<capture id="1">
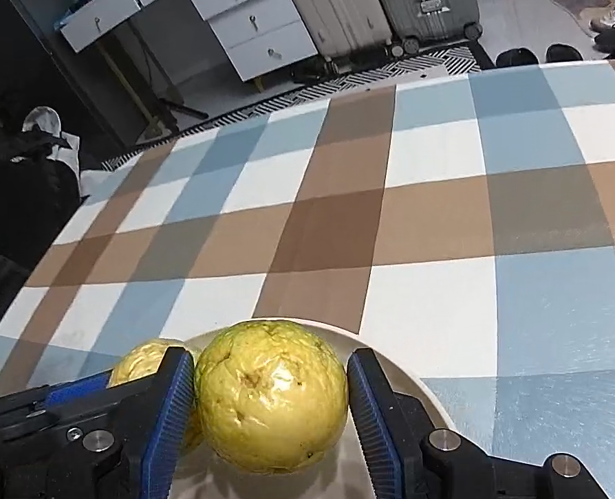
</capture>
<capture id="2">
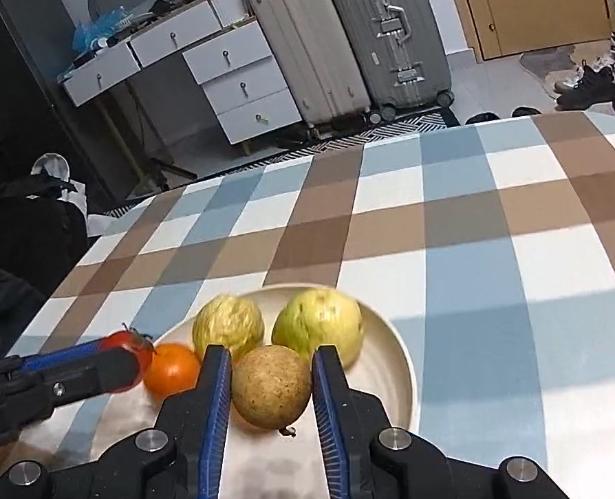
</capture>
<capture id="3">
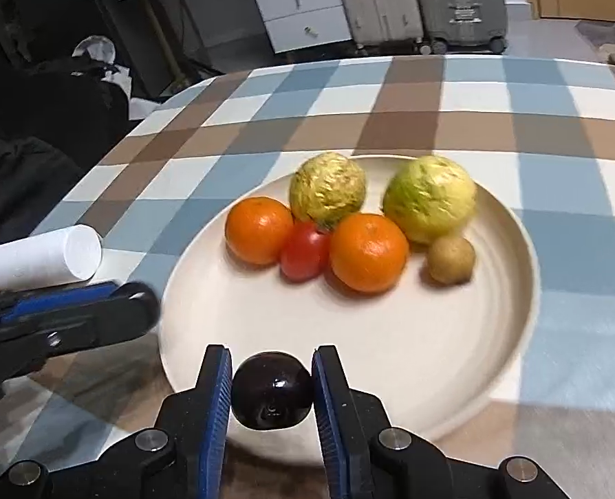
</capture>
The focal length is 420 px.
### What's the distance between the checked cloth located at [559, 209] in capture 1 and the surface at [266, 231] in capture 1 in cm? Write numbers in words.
eighteen centimetres

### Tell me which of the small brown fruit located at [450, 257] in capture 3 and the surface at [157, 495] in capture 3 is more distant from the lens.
the small brown fruit located at [450, 257] in capture 3

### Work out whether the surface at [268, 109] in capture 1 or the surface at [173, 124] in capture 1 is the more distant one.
the surface at [173, 124] in capture 1

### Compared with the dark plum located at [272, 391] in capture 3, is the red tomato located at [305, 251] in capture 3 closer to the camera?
no

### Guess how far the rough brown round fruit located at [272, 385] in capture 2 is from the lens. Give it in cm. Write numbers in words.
eleven centimetres

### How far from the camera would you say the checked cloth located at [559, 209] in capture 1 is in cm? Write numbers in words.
twenty centimetres

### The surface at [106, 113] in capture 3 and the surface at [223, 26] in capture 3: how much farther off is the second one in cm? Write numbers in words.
one hundred thirty-three centimetres

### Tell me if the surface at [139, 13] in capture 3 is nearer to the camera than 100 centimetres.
no

